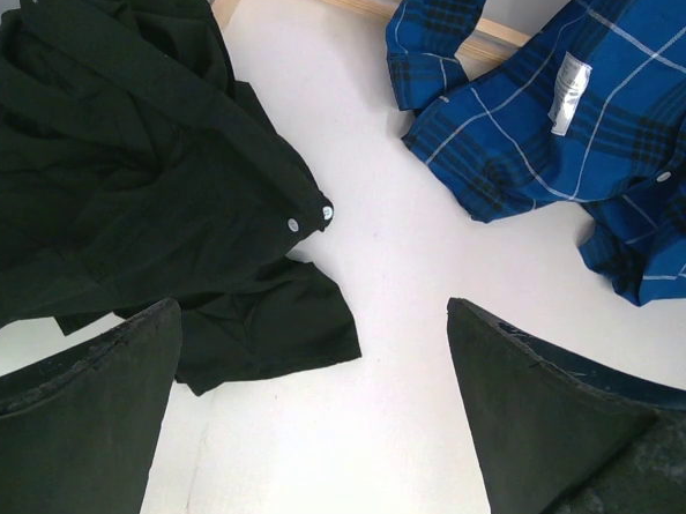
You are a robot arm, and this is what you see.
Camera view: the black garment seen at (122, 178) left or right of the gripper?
Left
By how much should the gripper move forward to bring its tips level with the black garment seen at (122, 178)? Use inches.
5.8 in
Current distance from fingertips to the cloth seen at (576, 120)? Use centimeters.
33.5 cm
